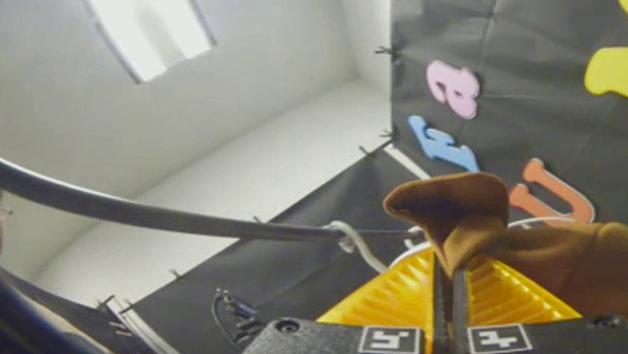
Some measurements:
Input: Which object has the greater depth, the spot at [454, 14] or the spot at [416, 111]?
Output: spot at [416, 111]
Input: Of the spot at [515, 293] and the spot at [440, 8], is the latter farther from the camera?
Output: yes
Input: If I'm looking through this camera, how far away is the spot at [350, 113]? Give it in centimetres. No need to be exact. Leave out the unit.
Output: 199
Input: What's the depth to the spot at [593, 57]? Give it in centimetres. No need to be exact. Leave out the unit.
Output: 38
